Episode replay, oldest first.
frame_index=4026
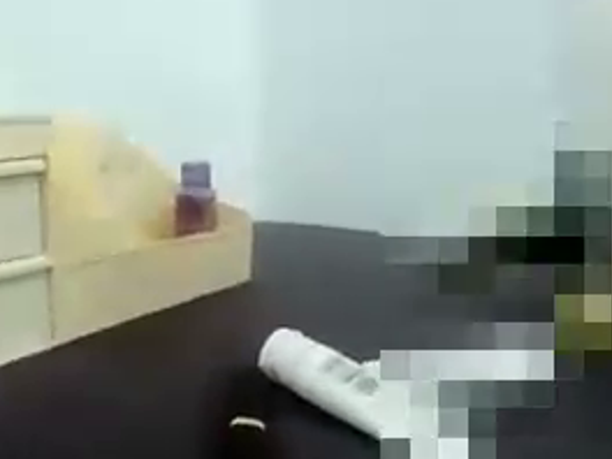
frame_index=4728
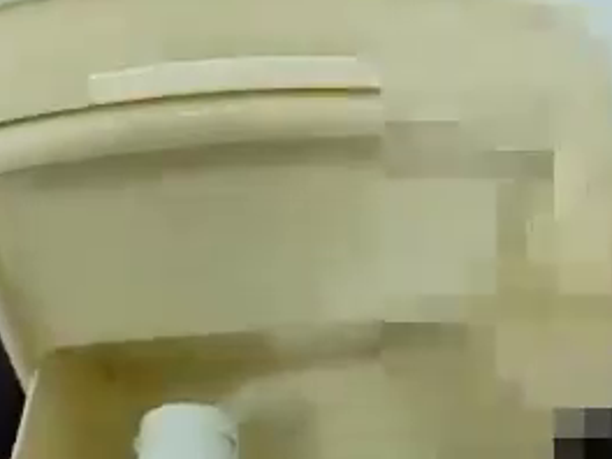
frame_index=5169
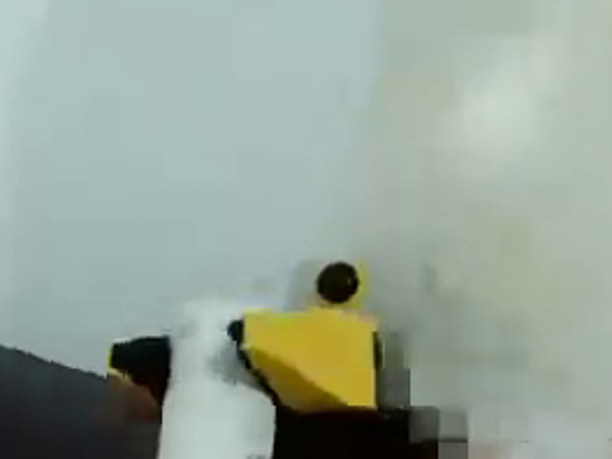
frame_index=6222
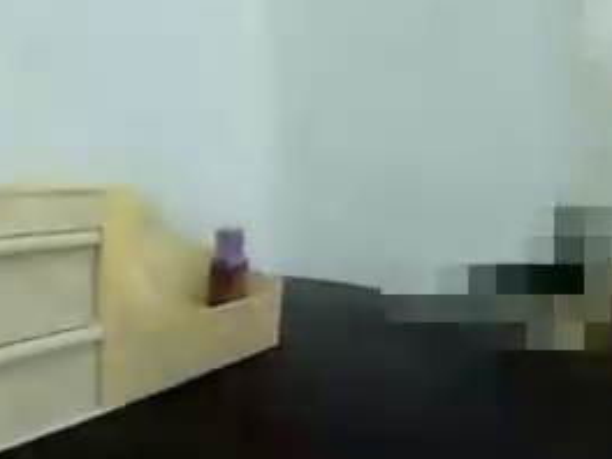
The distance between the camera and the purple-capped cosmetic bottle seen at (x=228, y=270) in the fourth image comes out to 43cm.
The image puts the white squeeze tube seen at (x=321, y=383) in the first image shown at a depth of 22cm.
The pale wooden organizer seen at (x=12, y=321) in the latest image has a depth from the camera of 22cm.
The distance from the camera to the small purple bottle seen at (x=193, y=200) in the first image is 42cm.
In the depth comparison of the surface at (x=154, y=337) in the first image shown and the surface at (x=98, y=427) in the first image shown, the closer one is the surface at (x=98, y=427) in the first image shown.
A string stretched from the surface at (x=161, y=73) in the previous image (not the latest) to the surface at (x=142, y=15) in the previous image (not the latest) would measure 11cm.
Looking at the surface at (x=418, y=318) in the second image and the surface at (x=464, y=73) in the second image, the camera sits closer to the surface at (x=464, y=73) in the second image.
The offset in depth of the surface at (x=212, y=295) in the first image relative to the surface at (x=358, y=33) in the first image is -36cm.
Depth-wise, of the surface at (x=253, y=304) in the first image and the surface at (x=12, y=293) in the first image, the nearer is the surface at (x=12, y=293) in the first image.
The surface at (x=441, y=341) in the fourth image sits 53cm from the camera.
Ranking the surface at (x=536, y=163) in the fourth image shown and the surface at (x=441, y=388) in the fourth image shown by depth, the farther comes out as the surface at (x=536, y=163) in the fourth image shown.
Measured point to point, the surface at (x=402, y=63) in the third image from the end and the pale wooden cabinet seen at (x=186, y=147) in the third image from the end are 5cm apart.
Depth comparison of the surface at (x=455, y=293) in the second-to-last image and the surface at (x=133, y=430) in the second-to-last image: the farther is the surface at (x=455, y=293) in the second-to-last image.
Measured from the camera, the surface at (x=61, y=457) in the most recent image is 22cm away.
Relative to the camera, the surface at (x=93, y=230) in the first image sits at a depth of 37cm.
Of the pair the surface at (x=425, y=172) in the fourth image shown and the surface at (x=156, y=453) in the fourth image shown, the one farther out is the surface at (x=425, y=172) in the fourth image shown.
